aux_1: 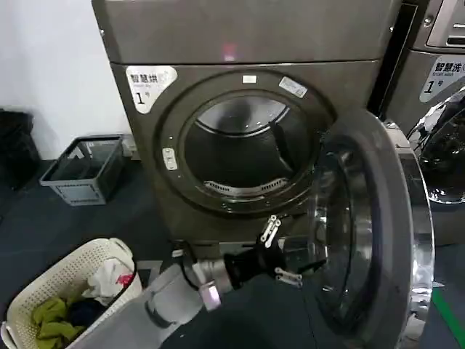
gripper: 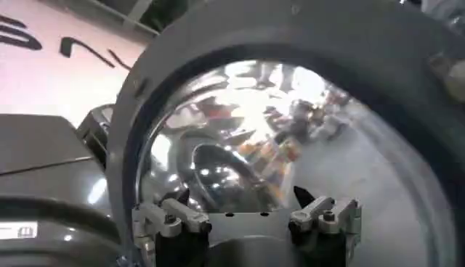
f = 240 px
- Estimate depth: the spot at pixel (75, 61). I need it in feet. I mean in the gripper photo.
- 7.2ft
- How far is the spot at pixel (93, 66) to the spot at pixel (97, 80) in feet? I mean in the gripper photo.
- 0.8ft
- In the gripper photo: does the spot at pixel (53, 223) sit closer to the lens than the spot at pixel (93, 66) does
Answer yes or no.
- Yes
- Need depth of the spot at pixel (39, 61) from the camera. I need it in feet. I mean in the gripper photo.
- 6.0ft
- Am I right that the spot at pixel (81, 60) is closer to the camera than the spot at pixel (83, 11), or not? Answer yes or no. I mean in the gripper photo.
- Yes
